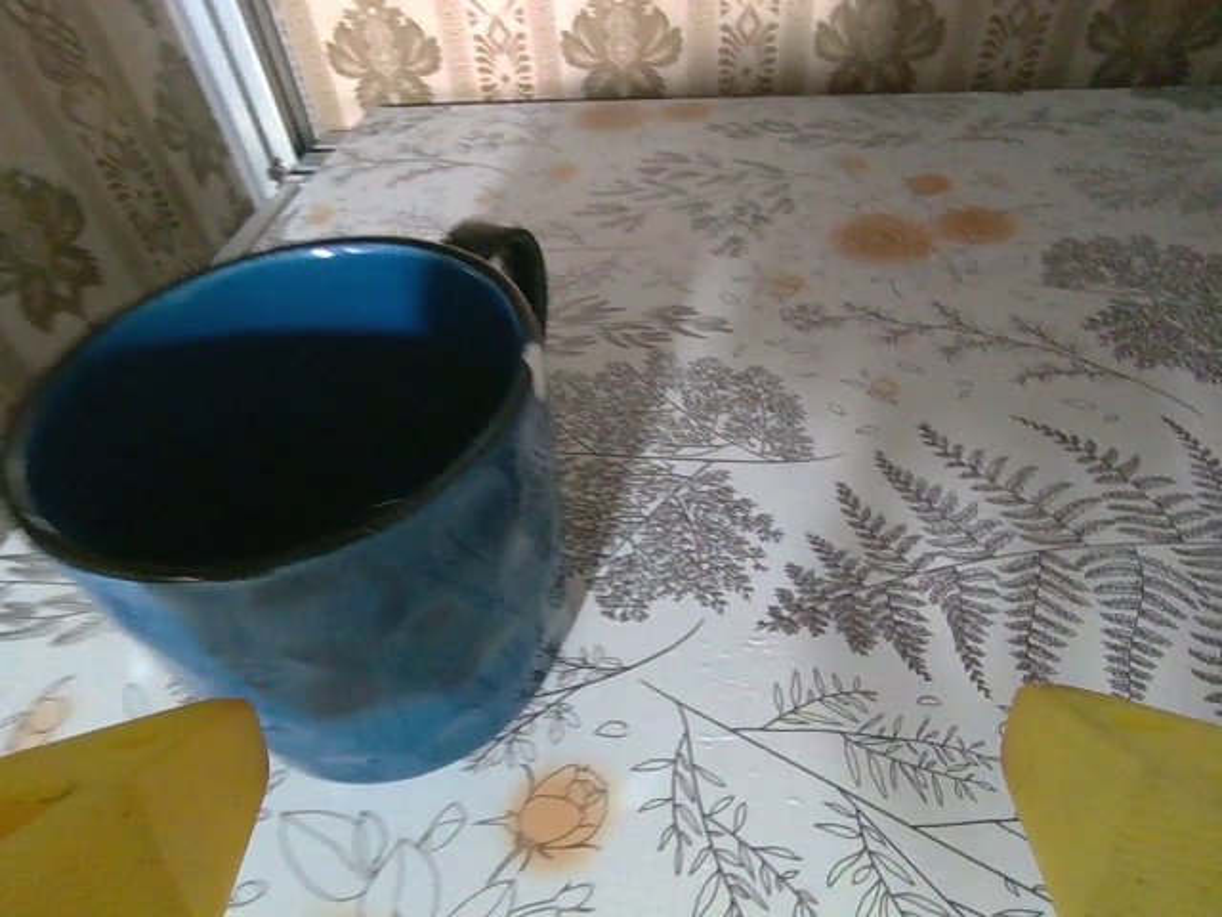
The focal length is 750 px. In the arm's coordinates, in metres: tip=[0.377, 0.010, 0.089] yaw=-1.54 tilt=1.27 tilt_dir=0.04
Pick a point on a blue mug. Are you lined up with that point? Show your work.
Blue mug: at (287, 467)
Going straight down, the gripper lands at: (652, 908)
Offset right in the image ~ -0.080 m
Offset up in the image ~ 0.083 m
Image right, in the arm's axes = (cos(yaw), sin(yaw)) = (cos(-1.54), sin(-1.54)) = (0.031, -1.000)
Image up, in the arm's axes = (-sin(yaw), cos(yaw)) = (1.000, 0.031)
Move = offset right * image right + offset up * image up = -0.080 * (0.031, -1.000) + 0.083 * (1.000, 0.031) = (0.081, 0.083) m
New position = tip + move = (0.377, 0.010) + (0.081, 0.083) = (0.458, 0.093) m
Length of the move = sqrt(0.081**2 + 0.083**2) = 0.116 m
Lined up (within 0.02 m)? 0.116 >= 0.02, so no
